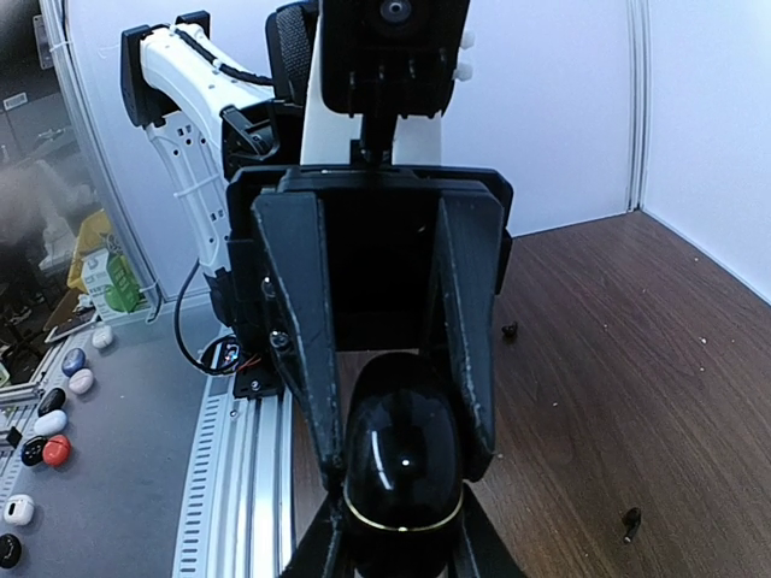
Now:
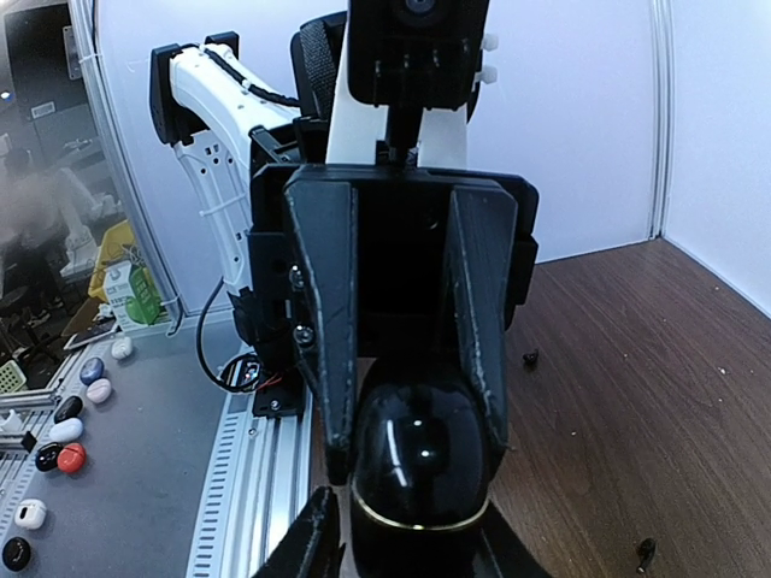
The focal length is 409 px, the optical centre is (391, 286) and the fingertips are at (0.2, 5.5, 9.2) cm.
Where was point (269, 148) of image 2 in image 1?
[240, 128]
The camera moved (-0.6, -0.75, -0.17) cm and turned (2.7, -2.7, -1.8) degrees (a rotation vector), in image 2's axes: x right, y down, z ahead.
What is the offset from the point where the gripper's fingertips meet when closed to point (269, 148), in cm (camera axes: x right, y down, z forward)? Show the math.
In image 1: (240, 128)
Lens distortion: too large to triangulate
Depth ≈ 24.5 cm
Right of the camera ≈ -7.8 cm
Down from the camera ≈ -8.9 cm
From the fingertips = (right, down, depth) - fingertips = (-7.8, -8.9, 24.5) - (0.2, 5.5, 9.2) = (-8.0, -14.4, 15.3) cm
Between the fingers? no
